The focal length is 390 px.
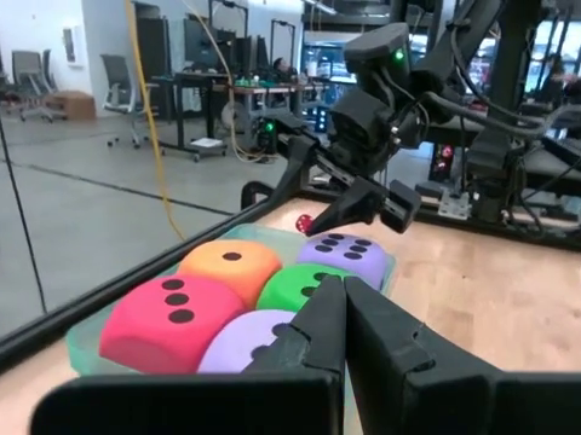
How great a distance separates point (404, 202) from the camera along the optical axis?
376mm

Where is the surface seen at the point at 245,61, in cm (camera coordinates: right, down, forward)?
(-58.2, -202.3, 510.1)

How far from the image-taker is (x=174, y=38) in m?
5.182

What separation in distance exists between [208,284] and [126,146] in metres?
5.205

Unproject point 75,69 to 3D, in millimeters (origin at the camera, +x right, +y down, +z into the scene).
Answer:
(-3150, -2176, 5861)

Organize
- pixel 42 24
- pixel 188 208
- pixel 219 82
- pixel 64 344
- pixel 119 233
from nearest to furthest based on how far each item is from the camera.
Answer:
pixel 64 344, pixel 119 233, pixel 188 208, pixel 219 82, pixel 42 24

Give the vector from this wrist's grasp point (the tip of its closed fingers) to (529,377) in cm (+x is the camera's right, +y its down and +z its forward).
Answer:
(0.7, -0.6, -7.4)

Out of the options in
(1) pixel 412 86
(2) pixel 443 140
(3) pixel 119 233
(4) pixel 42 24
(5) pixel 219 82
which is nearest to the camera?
(1) pixel 412 86

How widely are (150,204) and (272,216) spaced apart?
2785 millimetres

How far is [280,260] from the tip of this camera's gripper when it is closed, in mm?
263

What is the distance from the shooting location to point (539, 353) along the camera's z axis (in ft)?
1.239

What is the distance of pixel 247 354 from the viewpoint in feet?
0.774

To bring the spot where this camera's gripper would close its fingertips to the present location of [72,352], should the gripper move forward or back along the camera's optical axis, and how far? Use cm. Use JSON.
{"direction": "forward", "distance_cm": 15.9}

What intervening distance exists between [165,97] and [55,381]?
5.643 metres

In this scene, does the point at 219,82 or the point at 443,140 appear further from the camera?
the point at 219,82

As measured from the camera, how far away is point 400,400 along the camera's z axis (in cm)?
6.0

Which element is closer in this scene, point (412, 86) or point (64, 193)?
point (412, 86)

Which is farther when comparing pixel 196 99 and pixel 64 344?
pixel 196 99

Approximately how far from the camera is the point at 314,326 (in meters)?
0.074

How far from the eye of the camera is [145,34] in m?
4.970

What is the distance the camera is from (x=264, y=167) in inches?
183.22

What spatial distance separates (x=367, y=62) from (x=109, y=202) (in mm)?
3223

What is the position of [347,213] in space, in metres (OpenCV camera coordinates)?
(0.058, -0.004, 0.396)

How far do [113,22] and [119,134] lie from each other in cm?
169.1

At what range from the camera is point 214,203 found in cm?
339.3

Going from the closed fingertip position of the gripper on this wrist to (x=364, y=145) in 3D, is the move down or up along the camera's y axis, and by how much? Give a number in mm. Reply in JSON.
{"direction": "up", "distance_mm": 93}

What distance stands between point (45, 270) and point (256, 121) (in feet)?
11.431
